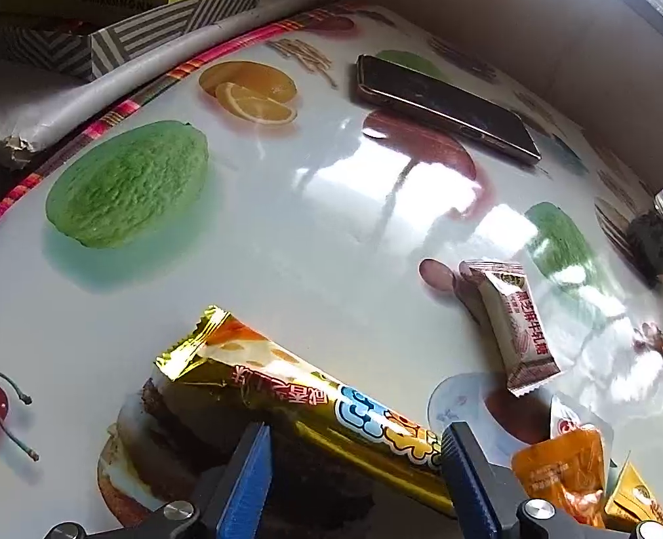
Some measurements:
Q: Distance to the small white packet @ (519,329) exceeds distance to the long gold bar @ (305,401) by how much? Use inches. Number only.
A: 2.3
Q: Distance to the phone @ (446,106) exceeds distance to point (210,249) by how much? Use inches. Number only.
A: 4.9
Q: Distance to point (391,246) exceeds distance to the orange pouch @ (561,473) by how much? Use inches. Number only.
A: 2.6
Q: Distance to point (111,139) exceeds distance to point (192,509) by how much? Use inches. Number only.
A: 4.6
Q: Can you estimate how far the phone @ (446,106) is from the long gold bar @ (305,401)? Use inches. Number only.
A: 10.3
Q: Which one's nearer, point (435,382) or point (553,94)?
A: point (435,382)
